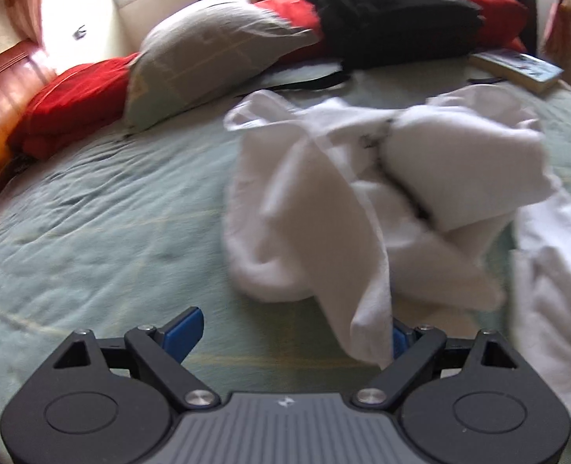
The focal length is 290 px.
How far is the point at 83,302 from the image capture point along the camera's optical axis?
24.4 cm

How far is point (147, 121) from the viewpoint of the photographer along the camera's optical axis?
541 mm

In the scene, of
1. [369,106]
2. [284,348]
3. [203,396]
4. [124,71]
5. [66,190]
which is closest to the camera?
[203,396]

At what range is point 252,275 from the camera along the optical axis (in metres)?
0.20

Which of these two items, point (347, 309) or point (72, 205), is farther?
point (72, 205)

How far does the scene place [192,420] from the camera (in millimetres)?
50

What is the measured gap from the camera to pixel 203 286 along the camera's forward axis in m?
0.23

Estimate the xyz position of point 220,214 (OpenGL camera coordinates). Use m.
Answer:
(-0.064, 0.018, -0.286)

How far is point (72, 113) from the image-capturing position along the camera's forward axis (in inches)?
24.96

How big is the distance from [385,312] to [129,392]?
96 millimetres

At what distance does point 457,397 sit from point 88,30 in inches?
95.96

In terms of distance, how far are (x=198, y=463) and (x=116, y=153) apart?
59.4 centimetres

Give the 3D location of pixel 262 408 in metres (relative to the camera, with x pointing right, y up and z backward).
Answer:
(-0.005, -0.038, -0.055)

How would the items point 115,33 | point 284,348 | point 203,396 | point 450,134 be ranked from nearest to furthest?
point 203,396 → point 450,134 → point 284,348 → point 115,33

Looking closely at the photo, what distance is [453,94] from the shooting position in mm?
303

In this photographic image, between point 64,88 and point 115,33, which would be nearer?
point 64,88

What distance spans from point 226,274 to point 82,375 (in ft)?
0.58

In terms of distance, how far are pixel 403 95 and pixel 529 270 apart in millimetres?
337

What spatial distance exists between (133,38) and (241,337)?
2.70 metres

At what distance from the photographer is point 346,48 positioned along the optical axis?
1.582 feet

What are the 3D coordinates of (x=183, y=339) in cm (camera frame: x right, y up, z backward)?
(-4.4, -4.6, -11.4)

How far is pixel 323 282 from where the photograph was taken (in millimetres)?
150

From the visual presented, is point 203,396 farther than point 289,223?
No
